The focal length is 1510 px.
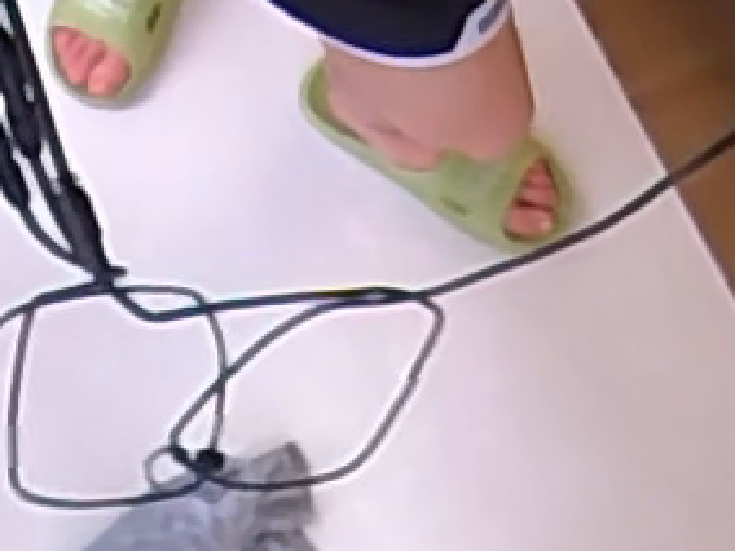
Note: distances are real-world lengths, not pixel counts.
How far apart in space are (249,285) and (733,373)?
43.3cm

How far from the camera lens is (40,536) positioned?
4.277 ft

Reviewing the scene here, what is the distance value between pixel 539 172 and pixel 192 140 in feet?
1.048

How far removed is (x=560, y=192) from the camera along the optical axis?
1.310 m

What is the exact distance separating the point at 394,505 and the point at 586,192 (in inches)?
12.46

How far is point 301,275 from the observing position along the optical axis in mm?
1363

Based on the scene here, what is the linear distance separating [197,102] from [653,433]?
503 millimetres

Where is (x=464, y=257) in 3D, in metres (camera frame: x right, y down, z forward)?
(0.088, -0.017, 1.360)

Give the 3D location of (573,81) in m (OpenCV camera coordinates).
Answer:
(0.183, -0.172, 1.324)

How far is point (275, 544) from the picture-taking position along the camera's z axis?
128.1 cm

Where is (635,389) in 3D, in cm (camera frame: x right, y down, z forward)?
(22.9, 9.7, 128.7)

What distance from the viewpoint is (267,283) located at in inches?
53.77

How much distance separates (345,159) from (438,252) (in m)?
0.121

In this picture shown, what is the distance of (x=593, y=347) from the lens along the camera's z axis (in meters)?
1.298

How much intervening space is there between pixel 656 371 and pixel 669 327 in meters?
0.040

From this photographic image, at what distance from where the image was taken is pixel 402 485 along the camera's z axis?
131.0cm

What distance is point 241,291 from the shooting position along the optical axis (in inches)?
53.31

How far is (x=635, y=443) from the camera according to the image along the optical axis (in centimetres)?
127.8
